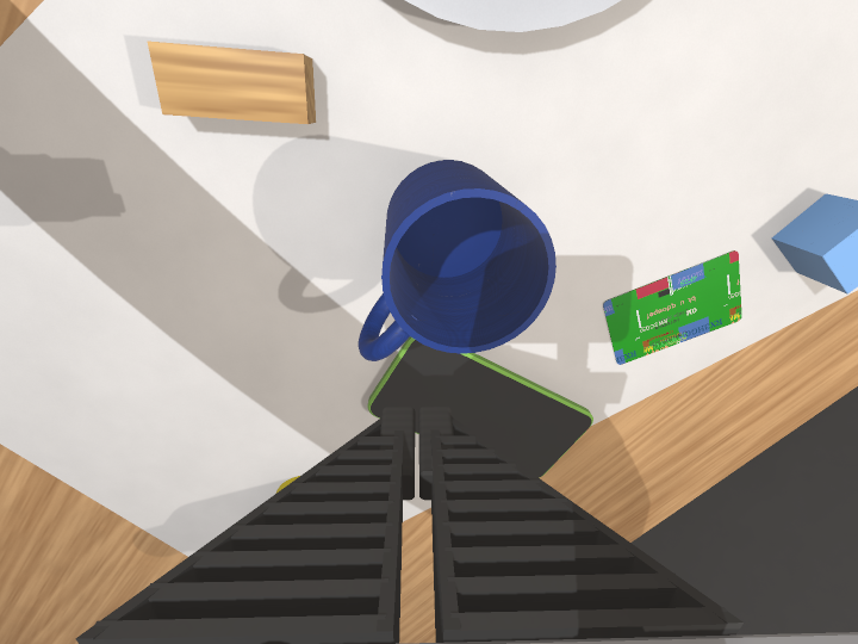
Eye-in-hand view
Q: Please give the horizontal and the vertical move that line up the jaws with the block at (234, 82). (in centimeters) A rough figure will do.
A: left by 8 centimetres, up by 7 centimetres
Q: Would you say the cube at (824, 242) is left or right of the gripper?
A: right
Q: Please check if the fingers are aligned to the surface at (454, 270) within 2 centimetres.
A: no
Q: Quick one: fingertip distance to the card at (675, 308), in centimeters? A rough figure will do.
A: 24 centimetres
